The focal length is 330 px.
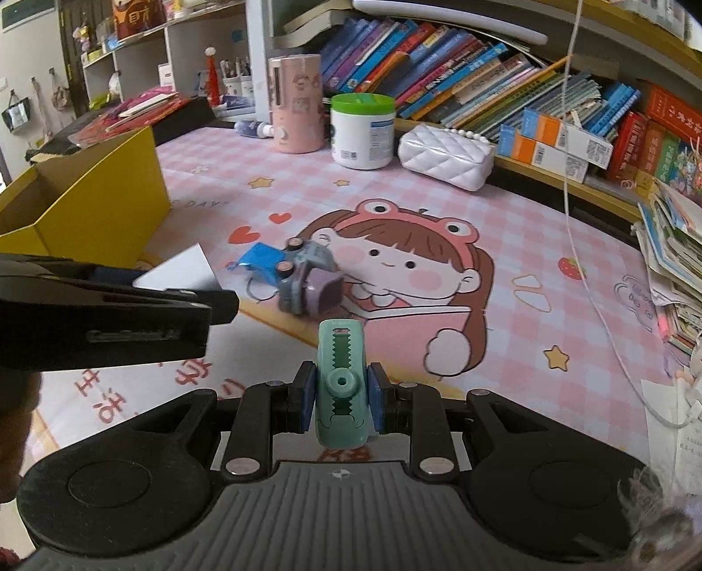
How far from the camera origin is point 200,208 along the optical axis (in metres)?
0.38

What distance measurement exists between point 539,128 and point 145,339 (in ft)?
1.69

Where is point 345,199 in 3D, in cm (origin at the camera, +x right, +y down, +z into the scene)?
(-0.7, -10.4, 39.1)

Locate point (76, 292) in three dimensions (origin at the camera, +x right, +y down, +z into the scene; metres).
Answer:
(-0.086, 0.002, 0.077)

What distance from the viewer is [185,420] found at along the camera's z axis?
0.07m

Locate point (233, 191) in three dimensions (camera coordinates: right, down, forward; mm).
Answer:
(-157, -126, 410)

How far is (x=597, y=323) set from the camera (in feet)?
0.83

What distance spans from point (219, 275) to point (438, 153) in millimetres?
307

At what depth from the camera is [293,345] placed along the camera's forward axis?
0.24 m

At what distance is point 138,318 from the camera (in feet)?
0.28

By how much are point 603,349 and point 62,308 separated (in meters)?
0.35

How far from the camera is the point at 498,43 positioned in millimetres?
374

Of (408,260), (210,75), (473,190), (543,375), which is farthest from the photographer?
(210,75)

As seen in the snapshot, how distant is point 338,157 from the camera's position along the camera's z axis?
1.495ft

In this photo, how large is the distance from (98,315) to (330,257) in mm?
199

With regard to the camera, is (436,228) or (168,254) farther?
(436,228)

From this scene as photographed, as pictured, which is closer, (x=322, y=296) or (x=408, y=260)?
(x=322, y=296)

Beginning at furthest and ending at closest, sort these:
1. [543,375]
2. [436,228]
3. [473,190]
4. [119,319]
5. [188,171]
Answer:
[188,171], [473,190], [436,228], [543,375], [119,319]

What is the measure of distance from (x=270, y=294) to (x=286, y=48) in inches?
20.57

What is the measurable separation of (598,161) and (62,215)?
2.067 ft

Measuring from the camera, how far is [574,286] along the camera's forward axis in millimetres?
290

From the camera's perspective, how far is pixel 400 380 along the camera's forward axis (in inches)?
8.57
